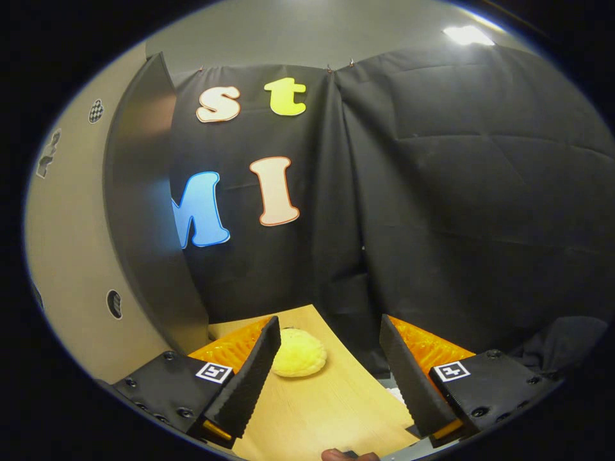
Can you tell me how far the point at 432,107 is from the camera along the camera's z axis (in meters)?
0.481

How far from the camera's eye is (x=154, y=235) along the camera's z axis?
0.322m

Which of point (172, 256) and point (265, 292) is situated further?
point (265, 292)

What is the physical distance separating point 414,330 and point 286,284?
0.786m

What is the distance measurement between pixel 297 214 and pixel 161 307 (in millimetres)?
651

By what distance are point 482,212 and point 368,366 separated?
1013 millimetres

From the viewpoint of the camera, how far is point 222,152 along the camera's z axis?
69.8 cm

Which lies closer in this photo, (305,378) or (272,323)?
(272,323)

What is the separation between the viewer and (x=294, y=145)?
31.72 inches

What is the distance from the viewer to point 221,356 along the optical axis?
8.4cm

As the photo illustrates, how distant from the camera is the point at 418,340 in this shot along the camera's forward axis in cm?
9.3

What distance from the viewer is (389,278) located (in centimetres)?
68.6

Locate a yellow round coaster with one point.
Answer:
(299, 353)

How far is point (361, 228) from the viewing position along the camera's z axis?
78.5 centimetres

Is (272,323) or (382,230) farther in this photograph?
(382,230)

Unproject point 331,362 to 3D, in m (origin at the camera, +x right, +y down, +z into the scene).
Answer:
(0.058, 0.431, 0.471)

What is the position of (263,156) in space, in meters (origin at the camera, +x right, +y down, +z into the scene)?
(-0.183, -0.338, 0.767)

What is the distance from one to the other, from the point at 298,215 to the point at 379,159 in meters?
0.410

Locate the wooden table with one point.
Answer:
[328, 403]
